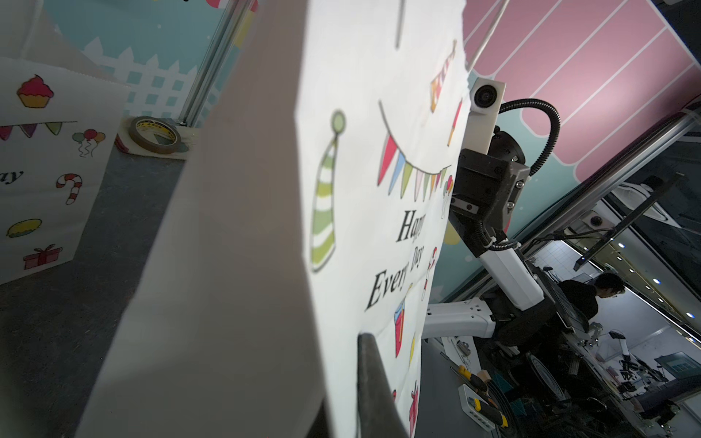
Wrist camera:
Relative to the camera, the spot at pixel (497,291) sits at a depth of 466 millimeters.
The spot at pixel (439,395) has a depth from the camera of 643 millimeters.
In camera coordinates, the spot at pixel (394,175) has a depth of 87 millimeters.
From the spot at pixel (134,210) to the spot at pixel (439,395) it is 799 millimeters.
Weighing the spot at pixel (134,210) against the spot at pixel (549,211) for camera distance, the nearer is the spot at pixel (134,210).
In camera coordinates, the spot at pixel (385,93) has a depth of 62 millimeters.
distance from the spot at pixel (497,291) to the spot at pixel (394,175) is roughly 484 millimeters
